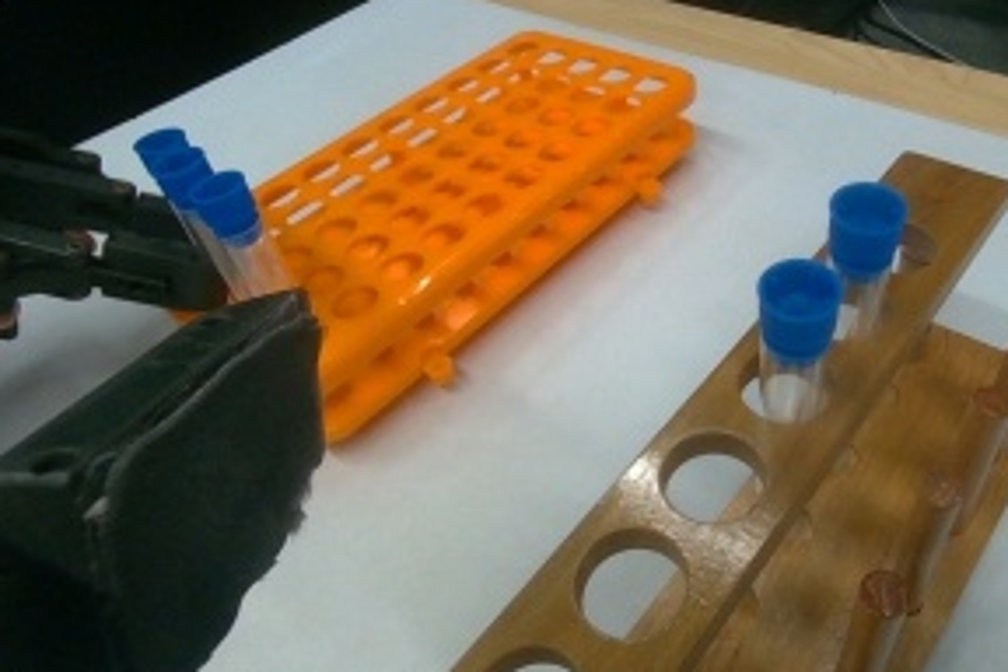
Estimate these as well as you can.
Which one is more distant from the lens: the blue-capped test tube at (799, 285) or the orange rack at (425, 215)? the orange rack
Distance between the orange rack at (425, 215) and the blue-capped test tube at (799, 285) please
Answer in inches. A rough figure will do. 8 inches
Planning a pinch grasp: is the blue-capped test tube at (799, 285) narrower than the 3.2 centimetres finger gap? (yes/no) yes
